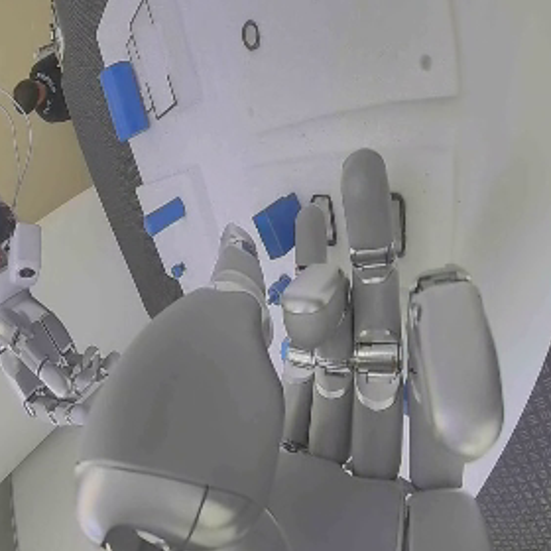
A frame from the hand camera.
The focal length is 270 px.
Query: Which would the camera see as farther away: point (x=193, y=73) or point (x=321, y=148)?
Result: Point (x=193, y=73).
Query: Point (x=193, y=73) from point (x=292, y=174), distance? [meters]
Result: About 0.090 metres.
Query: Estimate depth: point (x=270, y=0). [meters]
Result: About 0.097 metres.
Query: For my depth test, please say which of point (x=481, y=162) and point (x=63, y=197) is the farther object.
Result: Point (x=63, y=197).
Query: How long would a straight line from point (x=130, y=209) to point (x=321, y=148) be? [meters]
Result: About 0.390 metres.
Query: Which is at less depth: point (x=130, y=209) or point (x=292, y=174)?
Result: Point (x=292, y=174).
